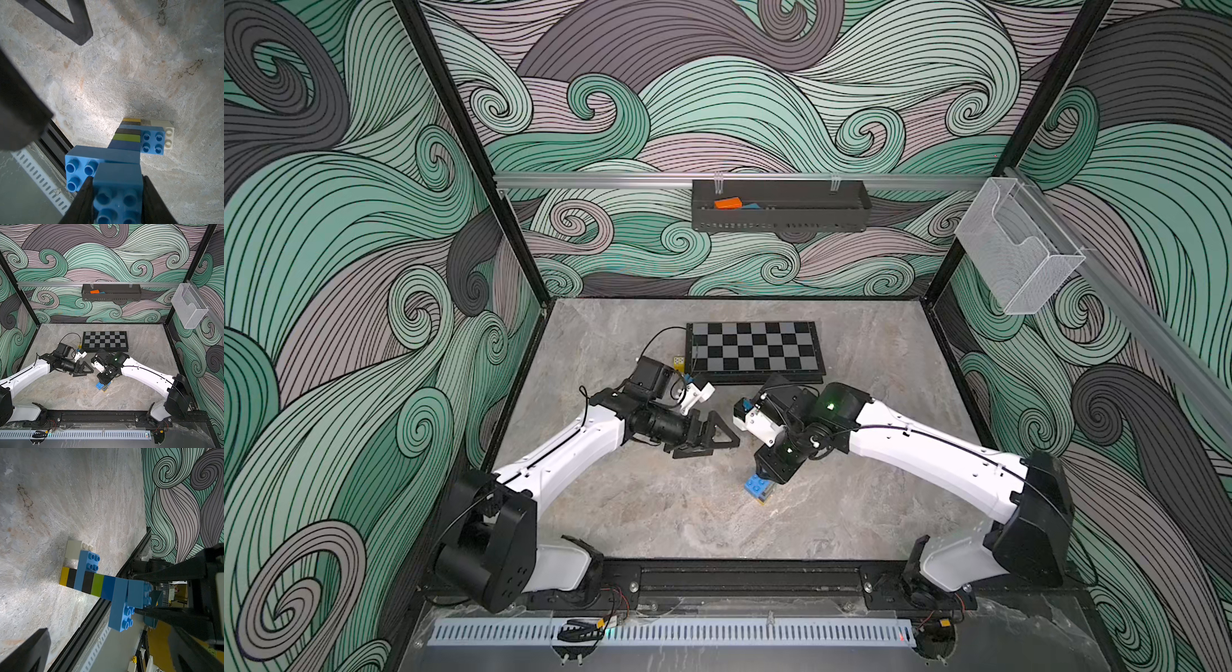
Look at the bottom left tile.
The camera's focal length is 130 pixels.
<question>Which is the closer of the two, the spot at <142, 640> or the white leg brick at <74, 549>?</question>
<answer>That would be the white leg brick at <74, 549>.</answer>
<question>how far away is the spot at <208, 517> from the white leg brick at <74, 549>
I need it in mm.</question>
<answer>approx 635mm</answer>
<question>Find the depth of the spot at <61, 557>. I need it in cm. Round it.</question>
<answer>The spot at <61, 557> sits about 23cm away.</answer>
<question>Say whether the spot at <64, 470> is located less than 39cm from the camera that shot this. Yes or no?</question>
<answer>yes</answer>
